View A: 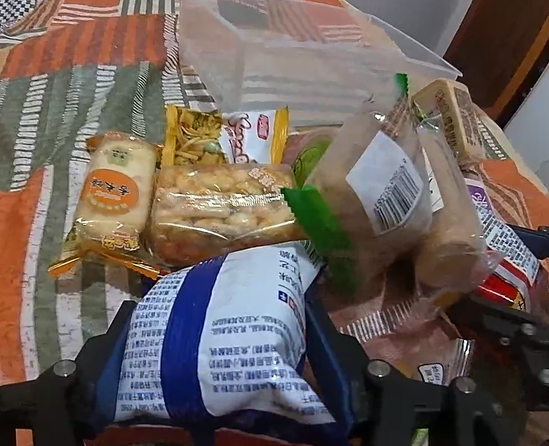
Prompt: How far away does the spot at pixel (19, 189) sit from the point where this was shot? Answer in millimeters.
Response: 162

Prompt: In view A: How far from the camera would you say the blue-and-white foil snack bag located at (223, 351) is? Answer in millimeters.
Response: 76

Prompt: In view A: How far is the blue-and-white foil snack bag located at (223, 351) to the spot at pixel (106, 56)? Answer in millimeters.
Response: 281

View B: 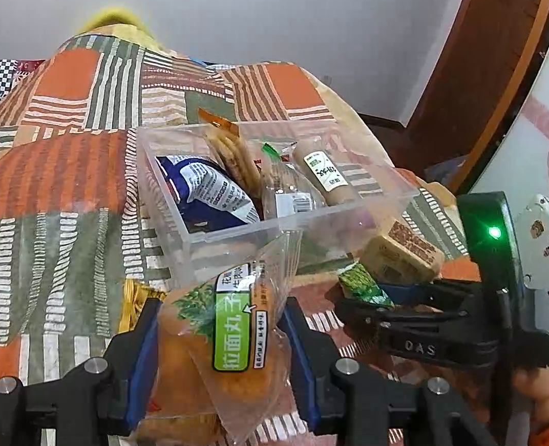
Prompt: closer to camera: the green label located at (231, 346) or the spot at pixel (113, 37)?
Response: green label located at (231, 346)

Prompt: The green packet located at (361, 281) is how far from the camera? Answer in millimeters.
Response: 256

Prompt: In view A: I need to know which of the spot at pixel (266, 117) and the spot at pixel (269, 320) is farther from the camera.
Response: spot at pixel (266, 117)

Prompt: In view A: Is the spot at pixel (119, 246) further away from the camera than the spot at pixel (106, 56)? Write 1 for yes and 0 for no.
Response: 0

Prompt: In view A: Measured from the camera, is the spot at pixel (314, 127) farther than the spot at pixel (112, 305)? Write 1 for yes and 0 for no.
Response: 1

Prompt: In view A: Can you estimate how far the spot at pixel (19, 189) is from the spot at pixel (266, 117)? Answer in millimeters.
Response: 177

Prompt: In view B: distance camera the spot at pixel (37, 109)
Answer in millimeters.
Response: 416

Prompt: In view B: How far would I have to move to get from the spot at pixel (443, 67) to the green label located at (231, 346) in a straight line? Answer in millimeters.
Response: 2462

